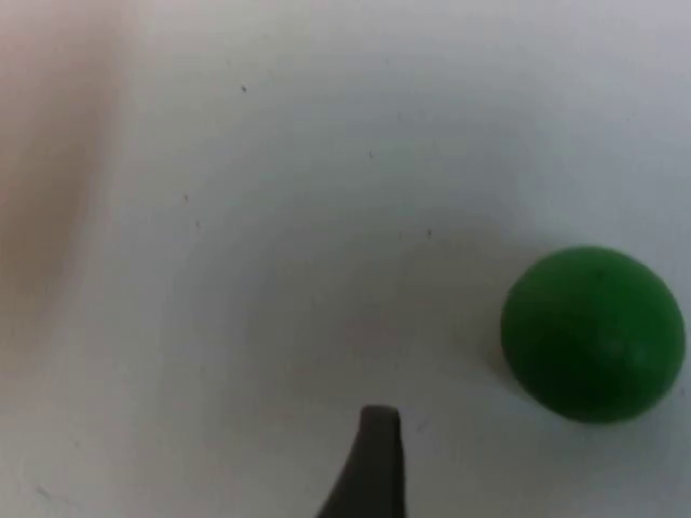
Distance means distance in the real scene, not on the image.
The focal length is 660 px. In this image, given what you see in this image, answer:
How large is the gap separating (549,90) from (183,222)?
12.4 cm

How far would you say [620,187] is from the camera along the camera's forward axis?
0.666ft

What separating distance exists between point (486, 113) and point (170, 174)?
103 millimetres

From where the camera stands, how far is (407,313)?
0.202 metres

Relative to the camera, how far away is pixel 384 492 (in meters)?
0.088

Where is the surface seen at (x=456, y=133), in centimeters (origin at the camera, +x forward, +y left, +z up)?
(20.9, -3.5, 4.6)

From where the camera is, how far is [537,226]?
0.667ft

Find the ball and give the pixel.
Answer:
[593,332]

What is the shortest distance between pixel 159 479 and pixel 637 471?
0.140 meters

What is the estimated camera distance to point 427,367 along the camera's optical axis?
199mm

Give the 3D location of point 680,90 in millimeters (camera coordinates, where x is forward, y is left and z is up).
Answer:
(206, -104, 58)

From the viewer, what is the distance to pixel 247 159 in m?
0.213

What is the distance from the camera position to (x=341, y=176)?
0.690 ft

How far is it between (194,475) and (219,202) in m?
0.085

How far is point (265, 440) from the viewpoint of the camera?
0.199 meters
